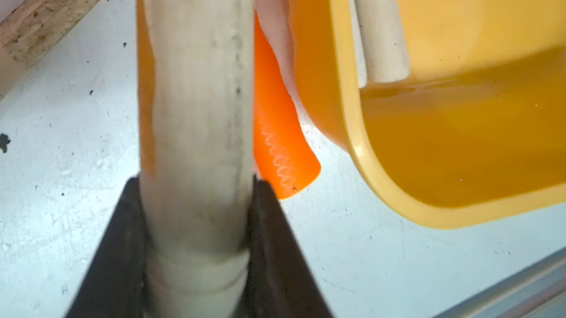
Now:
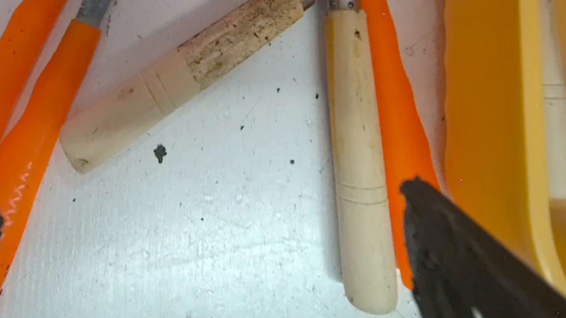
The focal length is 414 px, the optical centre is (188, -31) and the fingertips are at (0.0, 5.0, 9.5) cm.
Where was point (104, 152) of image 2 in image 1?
out of view
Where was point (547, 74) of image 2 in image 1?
out of view
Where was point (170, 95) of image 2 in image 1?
out of view
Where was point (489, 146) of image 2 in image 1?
[318, 53]
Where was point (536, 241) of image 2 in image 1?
[350, 131]
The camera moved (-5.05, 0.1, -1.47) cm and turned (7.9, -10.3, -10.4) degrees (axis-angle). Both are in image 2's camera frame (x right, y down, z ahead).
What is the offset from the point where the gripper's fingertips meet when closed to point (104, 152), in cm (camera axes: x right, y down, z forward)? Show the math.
Same point in image 1: out of view, so can't triangulate
Estimated depth ≈ 18.2 cm
Right of the camera ≈ -3.7 cm
Down from the camera ≈ 7.5 cm
From the fingertips = (right, down, depth) - fingertips = (-3.7, 7.5, 18.2) - (0.0, 5.0, 9.5) = (-3.7, 2.5, 8.7) cm
Between the fingers? no
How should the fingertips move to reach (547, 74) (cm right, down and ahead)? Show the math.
Same point in image 1: out of view, so can't triangulate
Estimated depth ≈ 20.4 cm
Right of the camera ≈ 17.8 cm
Down from the camera ≈ 4.9 cm
From the fingertips = (right, down, depth) - fingertips = (17.8, 4.9, 20.4) - (0.0, 5.0, 9.5) = (17.8, -0.1, 10.9) cm
Between the fingers? no
